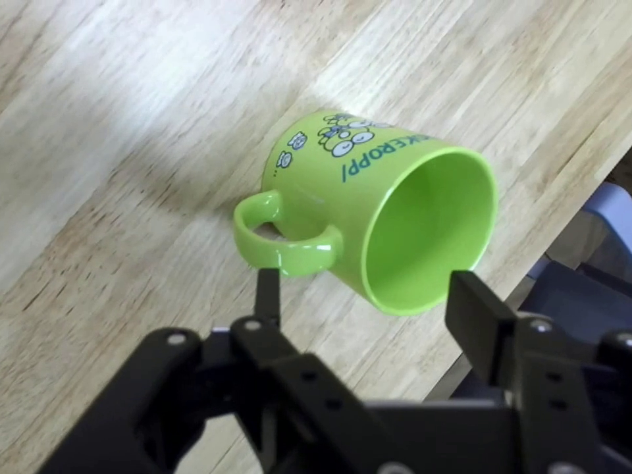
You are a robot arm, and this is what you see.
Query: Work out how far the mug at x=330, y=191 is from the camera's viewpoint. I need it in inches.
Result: About 8.7 inches
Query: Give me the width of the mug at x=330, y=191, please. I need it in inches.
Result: About 3.1 inches
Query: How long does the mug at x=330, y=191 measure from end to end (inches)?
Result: About 4.8 inches
